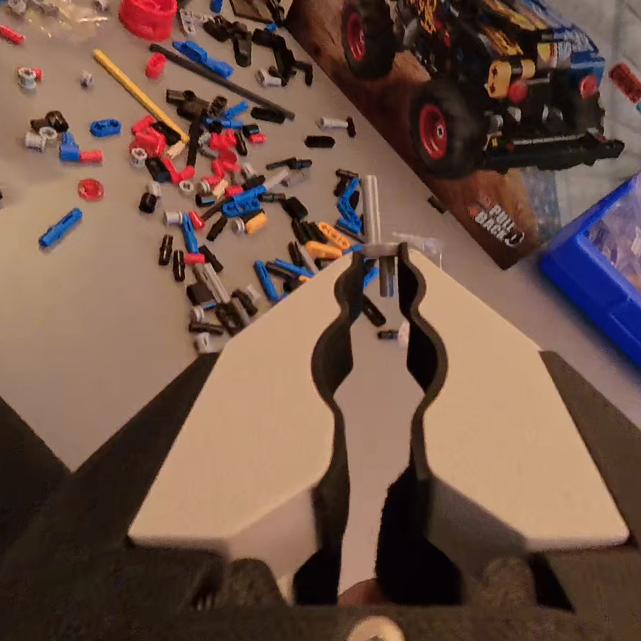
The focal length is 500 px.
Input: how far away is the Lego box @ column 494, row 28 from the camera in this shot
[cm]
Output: 29.1 cm
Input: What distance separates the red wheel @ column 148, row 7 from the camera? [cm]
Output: 31.8 cm
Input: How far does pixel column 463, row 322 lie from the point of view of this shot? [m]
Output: 0.100 m
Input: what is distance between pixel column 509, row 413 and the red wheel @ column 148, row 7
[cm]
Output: 34.5 cm
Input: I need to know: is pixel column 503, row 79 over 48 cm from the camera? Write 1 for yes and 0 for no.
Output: 0
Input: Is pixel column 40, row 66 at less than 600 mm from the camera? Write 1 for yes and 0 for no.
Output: 1
